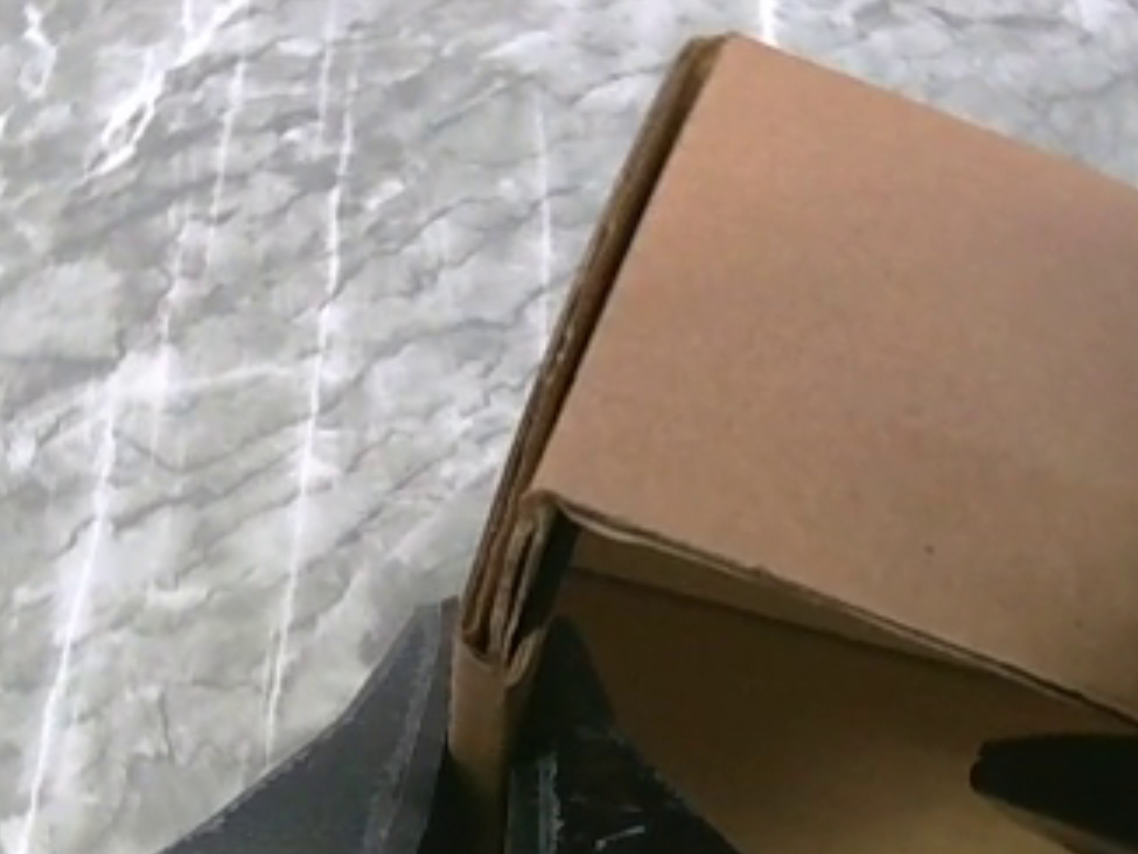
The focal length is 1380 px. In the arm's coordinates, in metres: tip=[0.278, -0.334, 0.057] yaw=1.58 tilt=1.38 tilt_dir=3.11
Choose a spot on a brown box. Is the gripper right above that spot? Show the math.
Brown box: at (936, 442)
Going straight down, the gripper lands at: (501, 647)
Error right in the image ≈ 0.021 m
Error up in the image ≈ -0.006 m, ignoring height (the point only appears above the landing spot because of the viewpoint)
Image right, in the arm's axes = (cos(yaw), sin(yaw)) = (cos(1.58), sin(1.58)) = (-0.009, 1.000)
Image up, in the arm's axes = (-sin(yaw), cos(yaw)) = (-1.000, -0.009)
Move = error right × image right + error up × image up = 0.021 × (-0.009, 1.000) + (-0.006) × (-1.000, -0.009) = (0.006, 0.021) m
Target = tip + move = (0.278, -0.334) + (0.006, 0.021) = (0.284, -0.313) m
Length of the move = √(0.006² + 0.021²) = 0.022 m
Lined up (within 0.02 m)? 0.022 ≥ 0.02, so no
